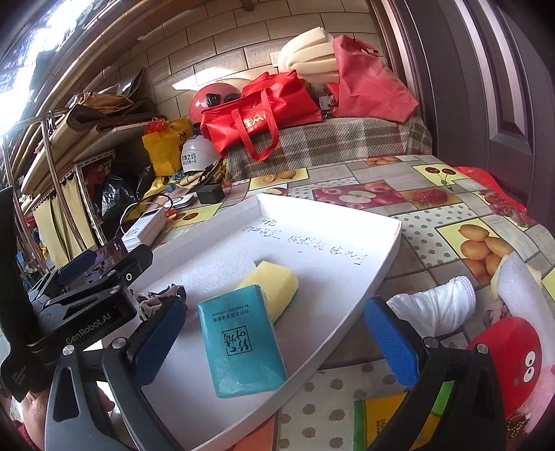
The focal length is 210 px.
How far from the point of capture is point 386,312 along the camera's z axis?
0.09 metres

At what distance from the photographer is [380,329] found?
8.6 cm

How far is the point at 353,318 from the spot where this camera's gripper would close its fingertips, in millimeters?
63

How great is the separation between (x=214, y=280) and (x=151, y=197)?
0.81 m

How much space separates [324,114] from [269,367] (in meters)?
0.82

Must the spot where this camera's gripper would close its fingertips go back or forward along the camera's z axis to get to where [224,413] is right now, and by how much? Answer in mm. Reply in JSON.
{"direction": "back", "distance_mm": 18}

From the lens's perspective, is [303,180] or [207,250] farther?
[303,180]

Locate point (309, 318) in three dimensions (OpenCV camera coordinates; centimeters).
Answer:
(3.0, 7.3, 17.6)

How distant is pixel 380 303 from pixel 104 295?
14.7cm

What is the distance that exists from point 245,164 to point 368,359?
2.306 ft

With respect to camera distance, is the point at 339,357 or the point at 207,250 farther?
the point at 207,250

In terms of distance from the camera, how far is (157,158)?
31.23 inches

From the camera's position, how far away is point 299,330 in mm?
167

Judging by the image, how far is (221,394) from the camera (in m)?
0.11

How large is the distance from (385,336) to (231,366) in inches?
3.71

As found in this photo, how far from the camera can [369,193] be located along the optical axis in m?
0.37

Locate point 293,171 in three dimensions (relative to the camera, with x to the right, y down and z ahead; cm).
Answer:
(5.2, -17.4, 56.3)

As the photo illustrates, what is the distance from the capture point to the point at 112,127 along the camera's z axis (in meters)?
0.58

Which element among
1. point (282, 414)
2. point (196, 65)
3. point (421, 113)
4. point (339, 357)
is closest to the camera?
point (282, 414)

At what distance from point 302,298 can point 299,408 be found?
0.10 m

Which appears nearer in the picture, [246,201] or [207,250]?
[207,250]

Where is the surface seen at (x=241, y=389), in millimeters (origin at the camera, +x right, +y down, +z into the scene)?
(-20, 95, 106)

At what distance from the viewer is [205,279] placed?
25.4 centimetres

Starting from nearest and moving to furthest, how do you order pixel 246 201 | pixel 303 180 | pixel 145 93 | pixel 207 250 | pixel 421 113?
pixel 207 250 < pixel 246 201 < pixel 303 180 < pixel 421 113 < pixel 145 93

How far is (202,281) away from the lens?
9.86 inches

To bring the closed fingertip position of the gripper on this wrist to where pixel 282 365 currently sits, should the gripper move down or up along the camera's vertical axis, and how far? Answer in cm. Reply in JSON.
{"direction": "down", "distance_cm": 4.3}

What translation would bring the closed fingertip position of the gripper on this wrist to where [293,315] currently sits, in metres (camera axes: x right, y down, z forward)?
(0.016, 0.035, 0.054)
